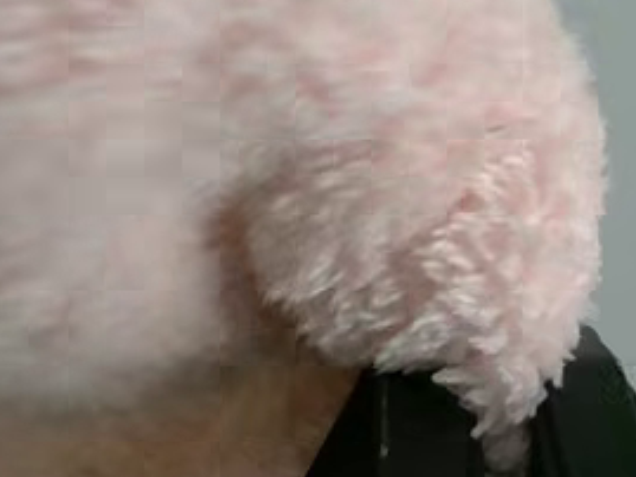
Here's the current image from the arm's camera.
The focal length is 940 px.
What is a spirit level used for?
It is used to check whether a surface is perfectly horizontal or vertical.
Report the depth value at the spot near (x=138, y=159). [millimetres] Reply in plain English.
Along the camera's viewing axis, the spot near (x=138, y=159) is 70mm out.
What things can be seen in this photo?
There is a fluffy pale pink item, some black parts at the bottom edge, a brownish surface and a plain grey background.
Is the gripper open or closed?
Can't tell, fluffy material covers it
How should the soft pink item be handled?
Hold it gently and move it slowly so the fluffy fabric doesn't snag or get pulled out of shape.
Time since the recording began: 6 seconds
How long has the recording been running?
6 seconds
